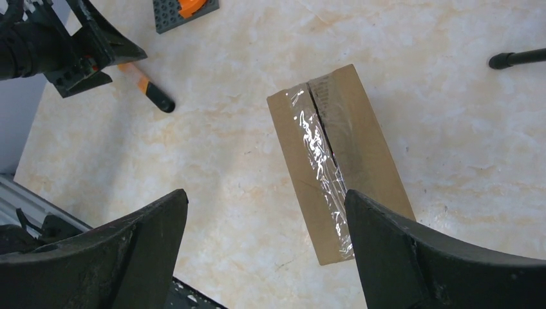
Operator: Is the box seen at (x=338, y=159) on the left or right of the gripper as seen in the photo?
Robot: right
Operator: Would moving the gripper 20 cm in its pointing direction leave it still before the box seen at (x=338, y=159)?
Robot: no
